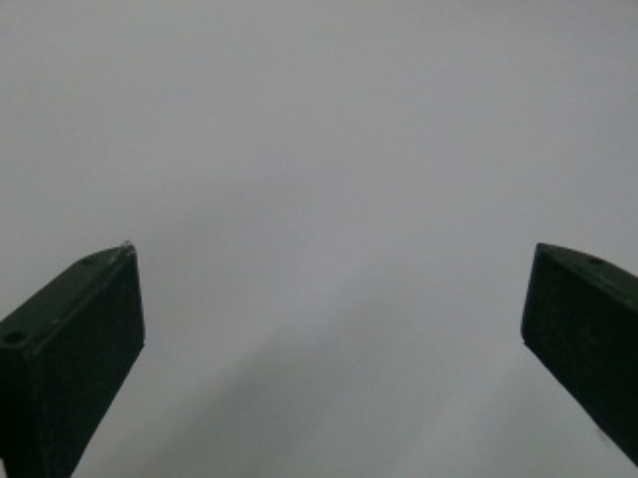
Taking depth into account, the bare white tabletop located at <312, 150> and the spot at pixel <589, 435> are 6.0 in apart.
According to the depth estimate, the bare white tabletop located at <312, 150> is 8.2 in from the camera.
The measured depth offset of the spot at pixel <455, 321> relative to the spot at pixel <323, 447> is 1.2 in.
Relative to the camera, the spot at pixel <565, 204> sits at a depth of 7.9 in.
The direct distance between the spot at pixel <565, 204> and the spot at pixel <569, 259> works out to 5.1 in.
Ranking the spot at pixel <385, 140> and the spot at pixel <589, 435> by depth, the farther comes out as the spot at pixel <385, 140>.
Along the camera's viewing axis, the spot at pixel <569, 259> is 3.4 in out.
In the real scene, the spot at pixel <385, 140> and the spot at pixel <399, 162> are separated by 0.7 in, point to point.
